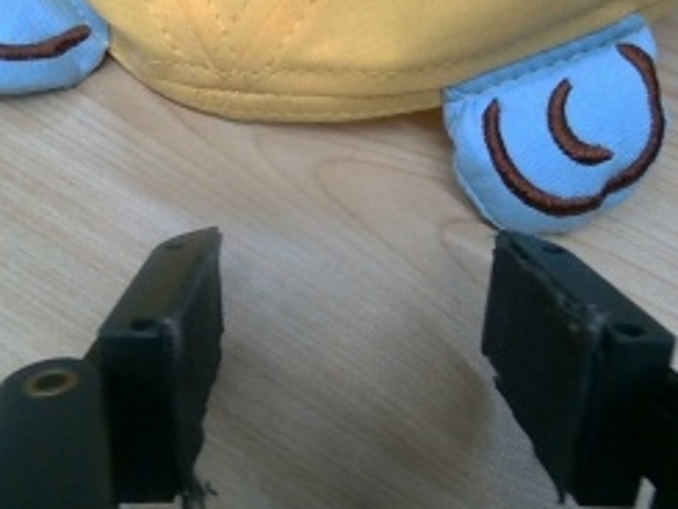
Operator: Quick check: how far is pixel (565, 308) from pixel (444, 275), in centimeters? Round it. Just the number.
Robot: 5
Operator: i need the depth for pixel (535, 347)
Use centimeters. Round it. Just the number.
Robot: 8
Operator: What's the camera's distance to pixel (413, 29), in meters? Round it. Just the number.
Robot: 0.11
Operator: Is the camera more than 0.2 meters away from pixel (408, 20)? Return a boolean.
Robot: false
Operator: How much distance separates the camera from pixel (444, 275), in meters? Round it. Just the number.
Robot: 0.12
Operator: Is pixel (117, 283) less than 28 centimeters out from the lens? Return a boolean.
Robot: true
